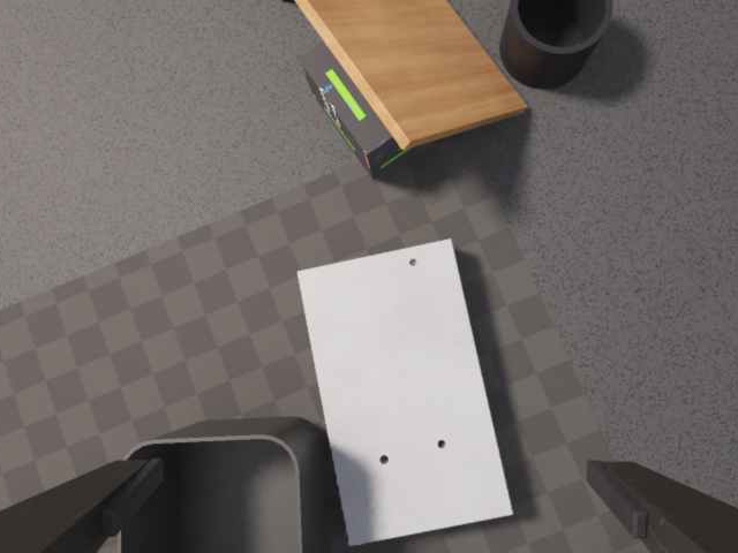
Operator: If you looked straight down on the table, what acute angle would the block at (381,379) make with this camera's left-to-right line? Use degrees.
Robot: 79
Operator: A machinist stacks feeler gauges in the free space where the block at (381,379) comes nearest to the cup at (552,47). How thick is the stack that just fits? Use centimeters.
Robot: 10.8
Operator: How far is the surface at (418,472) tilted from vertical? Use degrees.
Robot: 90
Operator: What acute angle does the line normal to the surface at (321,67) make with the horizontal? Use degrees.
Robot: 90
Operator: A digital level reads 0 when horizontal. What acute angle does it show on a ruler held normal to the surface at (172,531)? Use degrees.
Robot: 0
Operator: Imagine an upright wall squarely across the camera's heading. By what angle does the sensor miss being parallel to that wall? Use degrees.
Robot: 82
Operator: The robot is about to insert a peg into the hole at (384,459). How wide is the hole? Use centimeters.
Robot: 0.5
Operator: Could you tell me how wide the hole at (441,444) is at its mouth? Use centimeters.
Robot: 0.4
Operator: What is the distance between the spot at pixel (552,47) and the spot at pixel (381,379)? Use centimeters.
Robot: 19.9
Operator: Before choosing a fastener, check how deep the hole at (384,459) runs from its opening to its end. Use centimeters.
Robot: 0.8
